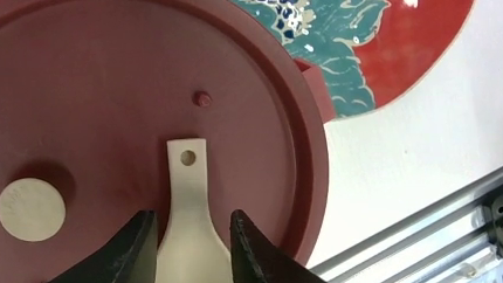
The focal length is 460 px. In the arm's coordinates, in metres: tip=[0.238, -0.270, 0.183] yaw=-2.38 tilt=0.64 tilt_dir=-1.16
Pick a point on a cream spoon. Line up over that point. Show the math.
Cream spoon: pixel (191, 278)
Going straight down, the gripper lands at: (186, 214)
Gap right in the picture ≈ 0.001 m
Gap up in the picture ≈ -0.023 m
Picture right, in the arm's axes = (cos(yaw), sin(yaw)) = (cos(-2.38), sin(-2.38)) = (-0.724, -0.690)
Picture up, in the arm's axes = (-sin(yaw), cos(yaw)) = (0.690, -0.724)
Move = gap right · picture right + gap up · picture up = 0.001 · (-0.724, -0.690) + (-0.023) · (0.690, -0.724) = (-0.017, 0.016) m
New position = tip + move = (0.238, -0.270) + (-0.017, 0.016) = (0.221, -0.254) m
Distance to move = √((-0.017)² + 0.016²) = 0.023 m
Lined up already (within 0.02 m)? 0.023 ≥ 0.02, so no
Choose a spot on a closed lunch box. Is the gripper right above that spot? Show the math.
Closed lunch box: pixel (41, 91)
Going straight down, the gripper lands at: (186, 214)
Gap right in the picture ≈ -0.043 m
Gap up in the picture ≈ 0.043 m
Picture right, in the arm's axes = (cos(yaw), sin(yaw)) = (cos(-2.38), sin(-2.38)) = (-0.724, -0.690)
Picture up, in the arm's axes = (-sin(yaw), cos(yaw)) = (0.690, -0.724)
Move = gap right · picture right + gap up · picture up = -0.043 · (-0.724, -0.690) + 0.043 · (0.690, -0.724) = (0.061, -0.001) m
New position = tip + move = (0.238, -0.270) + (0.061, -0.001) = (0.299, -0.271) m
Distance to move = √(0.061² + (-0.001)²) = 0.061 m
Lined up (within 0.02 m)? 0.061 ≥ 0.02, so no
